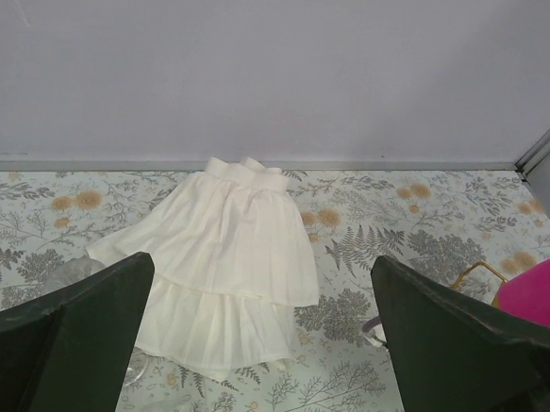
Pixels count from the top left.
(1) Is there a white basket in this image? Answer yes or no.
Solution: No
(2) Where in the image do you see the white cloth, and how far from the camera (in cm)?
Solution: (228,260), 50.1cm
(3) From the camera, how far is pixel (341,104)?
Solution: ~65.0cm
